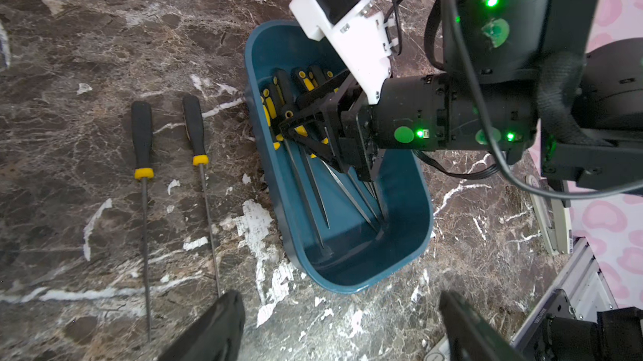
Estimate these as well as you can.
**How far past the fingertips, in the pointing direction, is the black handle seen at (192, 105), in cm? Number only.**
16.9

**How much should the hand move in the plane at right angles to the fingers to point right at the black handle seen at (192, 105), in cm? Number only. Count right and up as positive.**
-13.6, 2.3

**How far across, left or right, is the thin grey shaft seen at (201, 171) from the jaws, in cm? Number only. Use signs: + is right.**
-12.7

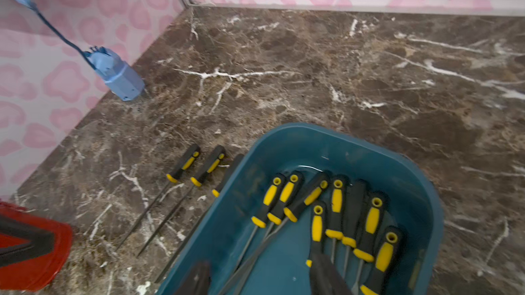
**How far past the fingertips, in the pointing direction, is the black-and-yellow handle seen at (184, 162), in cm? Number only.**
22.2

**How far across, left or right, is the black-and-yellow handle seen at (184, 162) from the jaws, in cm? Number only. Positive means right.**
-10.6

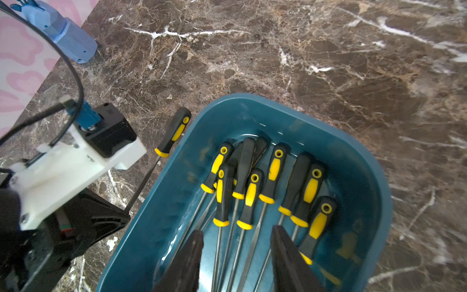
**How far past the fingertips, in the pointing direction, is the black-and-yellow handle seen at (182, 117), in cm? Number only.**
11.3

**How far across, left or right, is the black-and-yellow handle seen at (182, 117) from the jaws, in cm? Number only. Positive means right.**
-6.0

